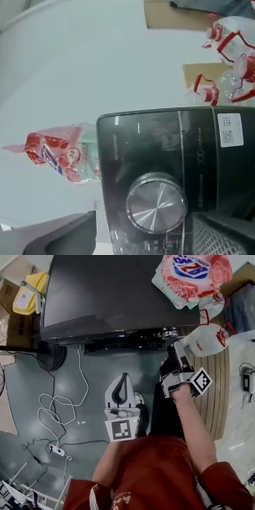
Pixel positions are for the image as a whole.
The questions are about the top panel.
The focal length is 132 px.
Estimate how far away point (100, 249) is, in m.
1.359
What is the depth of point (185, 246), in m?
0.145
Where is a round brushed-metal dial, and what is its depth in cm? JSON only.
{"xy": [156, 202], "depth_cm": 12.8}
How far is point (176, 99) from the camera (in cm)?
88.8
